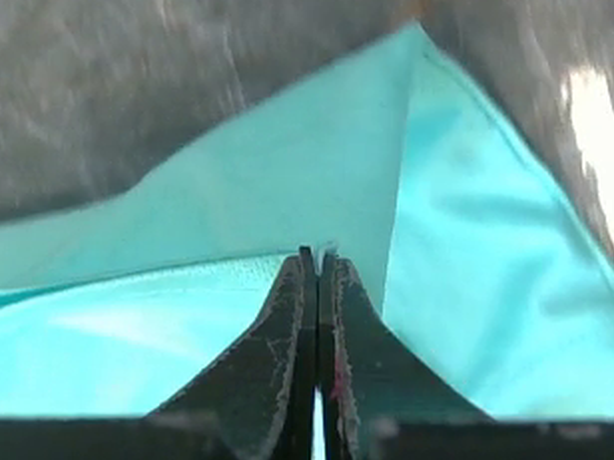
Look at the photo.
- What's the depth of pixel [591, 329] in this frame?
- Around 0.26 metres.
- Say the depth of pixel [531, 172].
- The camera is 0.25 metres from pixel [531, 172].
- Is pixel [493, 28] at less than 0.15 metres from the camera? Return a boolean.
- False
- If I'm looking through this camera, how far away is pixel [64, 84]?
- Its depth is about 0.28 metres.
